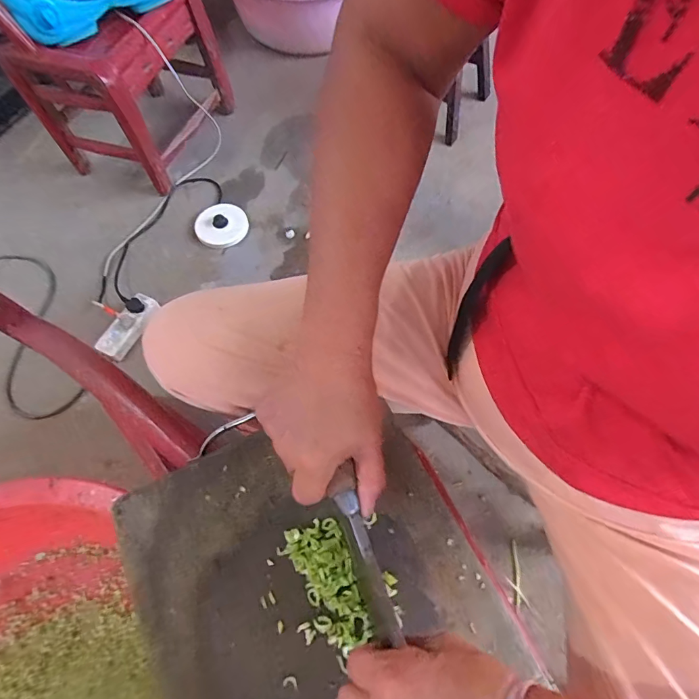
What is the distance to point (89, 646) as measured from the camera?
65.7cm

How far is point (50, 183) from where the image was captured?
104.9cm

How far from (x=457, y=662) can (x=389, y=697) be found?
4.5 cm

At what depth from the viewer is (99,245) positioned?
1051 millimetres

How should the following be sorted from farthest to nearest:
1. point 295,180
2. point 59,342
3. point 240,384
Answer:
1. point 295,180
2. point 59,342
3. point 240,384

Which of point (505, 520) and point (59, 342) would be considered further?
point (505, 520)

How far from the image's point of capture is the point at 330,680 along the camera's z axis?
1.076ft

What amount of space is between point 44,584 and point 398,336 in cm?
75.1

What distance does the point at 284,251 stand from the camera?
3.231 ft

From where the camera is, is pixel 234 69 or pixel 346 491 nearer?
pixel 346 491

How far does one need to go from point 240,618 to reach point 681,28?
0.442 m

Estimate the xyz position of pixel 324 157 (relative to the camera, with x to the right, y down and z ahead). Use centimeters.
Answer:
(-1.8, -13.9, 30.2)

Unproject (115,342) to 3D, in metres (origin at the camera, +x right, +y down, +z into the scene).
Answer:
(-0.481, -0.015, 0.860)

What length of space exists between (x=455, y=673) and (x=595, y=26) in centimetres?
33.0

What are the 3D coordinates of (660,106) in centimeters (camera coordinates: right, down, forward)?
(11.3, -8.9, 15.3)

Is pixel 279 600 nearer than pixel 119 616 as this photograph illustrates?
Yes

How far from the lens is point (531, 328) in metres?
0.293

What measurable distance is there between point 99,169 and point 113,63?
1.023ft

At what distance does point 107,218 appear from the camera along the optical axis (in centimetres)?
104.8

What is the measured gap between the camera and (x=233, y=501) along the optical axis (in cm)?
39.2

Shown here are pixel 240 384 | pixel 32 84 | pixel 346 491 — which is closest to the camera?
pixel 346 491

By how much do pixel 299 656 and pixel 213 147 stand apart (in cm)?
116.9

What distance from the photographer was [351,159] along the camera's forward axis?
0.998 feet
